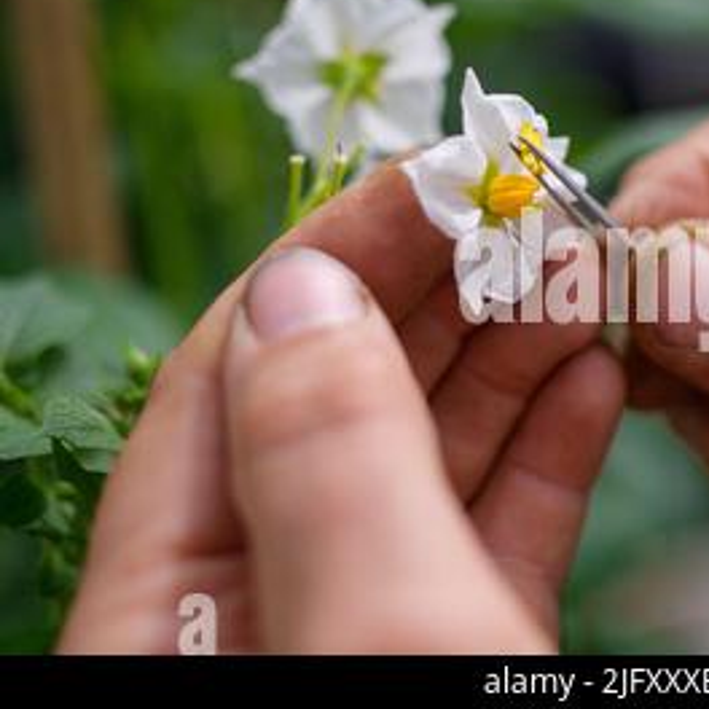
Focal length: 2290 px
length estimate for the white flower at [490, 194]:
0.031 metres.
